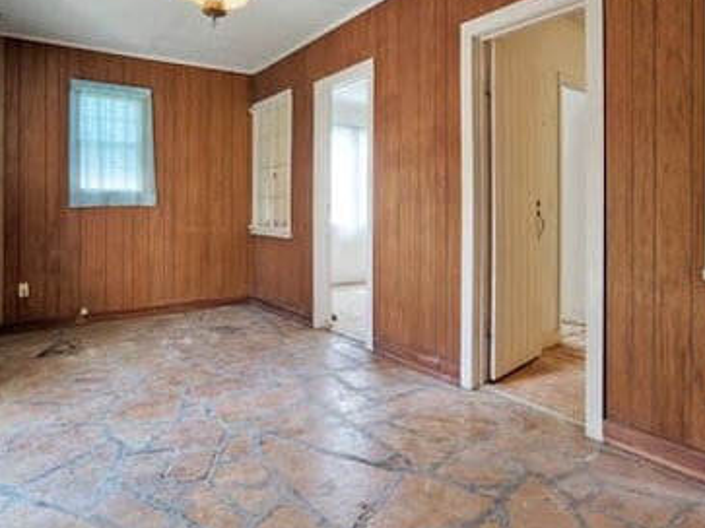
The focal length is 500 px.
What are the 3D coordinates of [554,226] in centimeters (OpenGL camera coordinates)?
(157, 30, -371)

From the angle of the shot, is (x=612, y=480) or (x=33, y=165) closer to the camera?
(x=612, y=480)

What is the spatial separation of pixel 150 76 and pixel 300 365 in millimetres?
3498

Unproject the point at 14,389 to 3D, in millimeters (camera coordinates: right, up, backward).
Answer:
(-2033, -738, -3392)

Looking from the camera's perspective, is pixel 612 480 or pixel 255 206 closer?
pixel 612 480

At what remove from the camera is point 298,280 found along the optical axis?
16.4 feet

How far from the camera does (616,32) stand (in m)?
2.10

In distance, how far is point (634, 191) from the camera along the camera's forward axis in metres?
2.10

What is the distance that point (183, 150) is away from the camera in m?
5.45

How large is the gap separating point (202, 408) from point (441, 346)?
145 centimetres

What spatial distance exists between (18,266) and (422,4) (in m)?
4.22

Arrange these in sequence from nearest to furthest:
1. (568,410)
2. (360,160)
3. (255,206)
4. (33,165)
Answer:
(568,410), (33,165), (255,206), (360,160)

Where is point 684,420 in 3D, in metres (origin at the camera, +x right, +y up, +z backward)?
(1.38, -0.64, -2.01)

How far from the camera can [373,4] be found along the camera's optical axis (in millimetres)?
3635

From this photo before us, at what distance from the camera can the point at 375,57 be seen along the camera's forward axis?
368 centimetres

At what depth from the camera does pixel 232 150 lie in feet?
18.7

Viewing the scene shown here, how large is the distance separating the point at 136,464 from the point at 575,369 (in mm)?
2635

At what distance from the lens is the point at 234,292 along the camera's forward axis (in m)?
5.89

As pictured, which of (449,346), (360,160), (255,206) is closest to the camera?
(449,346)

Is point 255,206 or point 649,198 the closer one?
point 649,198

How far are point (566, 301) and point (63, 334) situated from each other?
4.61 m

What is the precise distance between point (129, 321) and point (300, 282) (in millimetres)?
1722

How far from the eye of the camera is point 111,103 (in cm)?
504
